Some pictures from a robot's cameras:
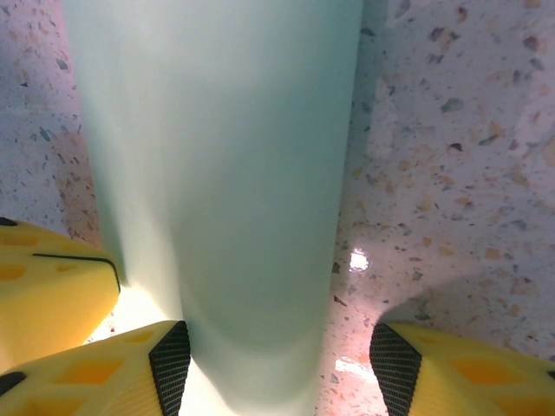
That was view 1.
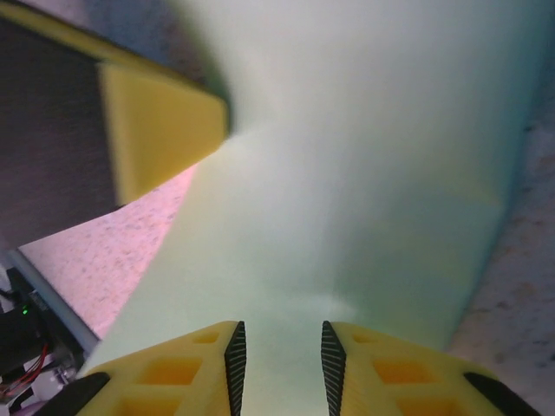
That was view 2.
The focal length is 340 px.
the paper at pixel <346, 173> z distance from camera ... 0.09m.
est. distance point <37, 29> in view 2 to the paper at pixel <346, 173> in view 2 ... 0.08m.
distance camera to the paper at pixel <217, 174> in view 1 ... 0.08m.
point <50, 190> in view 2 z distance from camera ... 0.08m.
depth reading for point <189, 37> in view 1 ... 0.07m.
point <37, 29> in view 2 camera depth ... 0.07m.
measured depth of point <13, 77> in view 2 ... 0.07m.
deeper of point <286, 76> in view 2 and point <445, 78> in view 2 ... Point <286, 76> in view 2.
